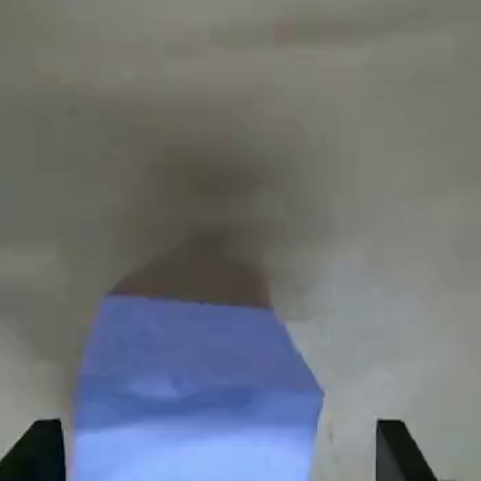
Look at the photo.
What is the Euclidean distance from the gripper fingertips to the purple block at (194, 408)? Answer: 37 millimetres
